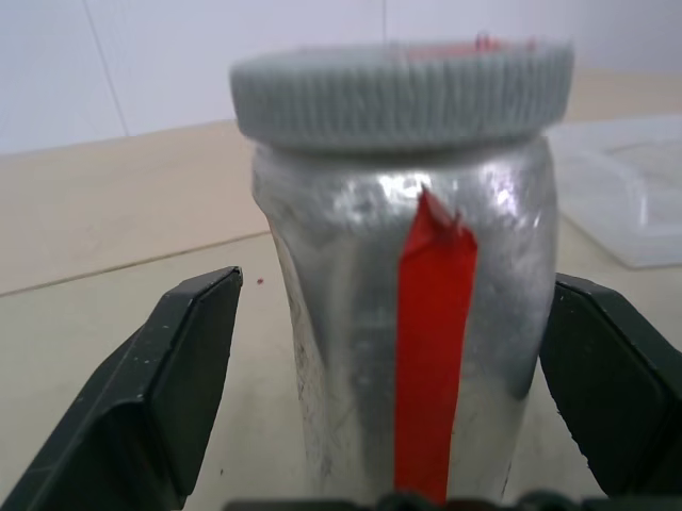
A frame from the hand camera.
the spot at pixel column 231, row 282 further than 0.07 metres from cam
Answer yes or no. Yes.
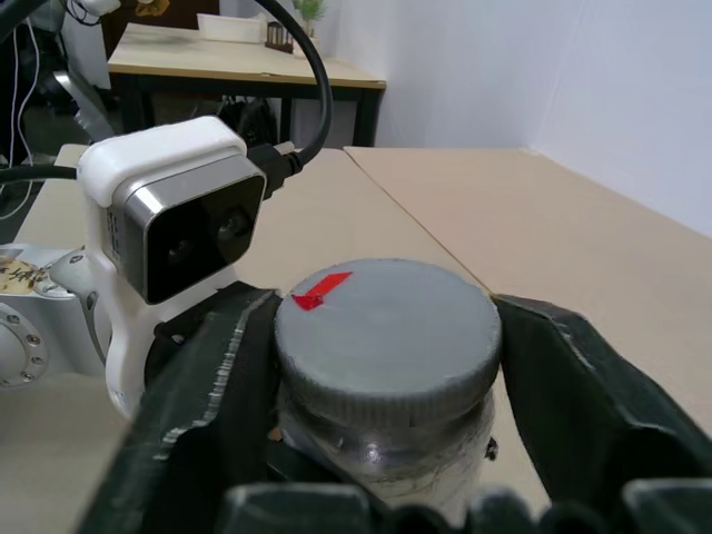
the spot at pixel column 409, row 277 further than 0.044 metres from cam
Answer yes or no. Yes.
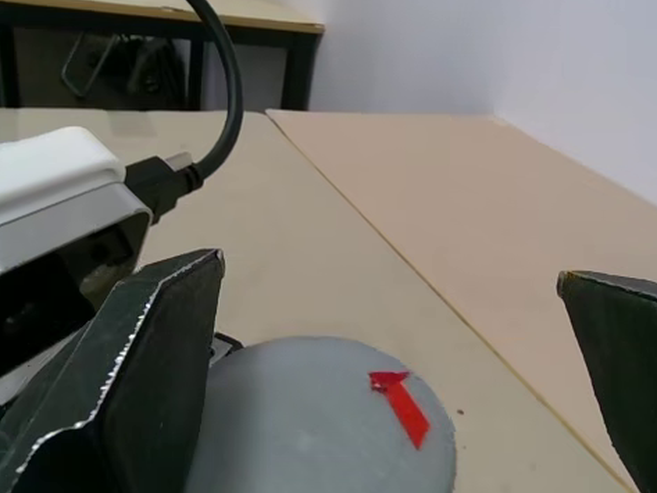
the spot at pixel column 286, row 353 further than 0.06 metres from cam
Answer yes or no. Yes.
